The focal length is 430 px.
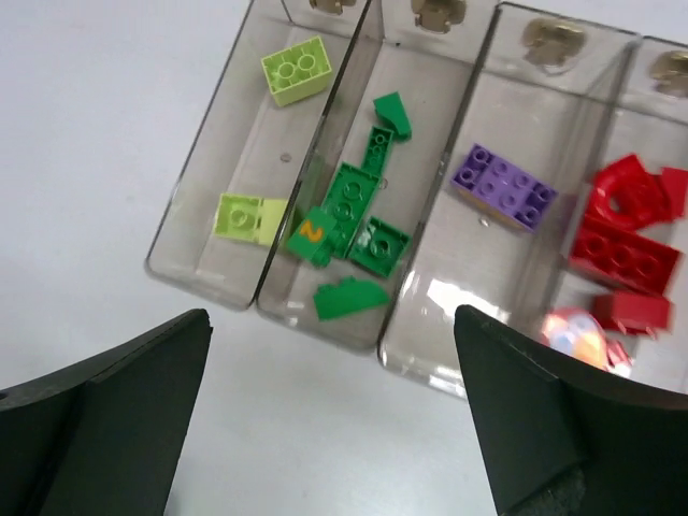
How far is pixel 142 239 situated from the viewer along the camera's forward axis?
0.34m

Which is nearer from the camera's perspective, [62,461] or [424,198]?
[62,461]

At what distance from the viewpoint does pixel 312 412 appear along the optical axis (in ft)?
0.99

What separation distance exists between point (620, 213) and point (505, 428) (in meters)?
0.24

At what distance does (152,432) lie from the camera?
106 mm

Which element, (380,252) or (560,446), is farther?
(380,252)

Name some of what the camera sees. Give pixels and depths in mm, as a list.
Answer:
- containers (313, 163): 269 mm

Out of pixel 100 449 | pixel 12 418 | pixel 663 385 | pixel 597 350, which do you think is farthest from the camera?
pixel 663 385

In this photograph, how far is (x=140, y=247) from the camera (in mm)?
338

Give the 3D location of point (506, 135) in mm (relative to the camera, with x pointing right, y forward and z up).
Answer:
(116, 306, 90)

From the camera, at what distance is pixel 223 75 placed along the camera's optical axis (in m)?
0.28

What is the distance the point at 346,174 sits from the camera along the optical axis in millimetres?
310

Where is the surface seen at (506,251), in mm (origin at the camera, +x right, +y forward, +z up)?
(112, 295, 7)

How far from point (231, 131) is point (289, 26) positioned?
10.7 cm

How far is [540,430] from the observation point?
0.275ft

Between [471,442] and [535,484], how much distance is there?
0.707 ft

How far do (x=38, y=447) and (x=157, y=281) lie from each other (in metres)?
0.28

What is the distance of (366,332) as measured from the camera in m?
0.30
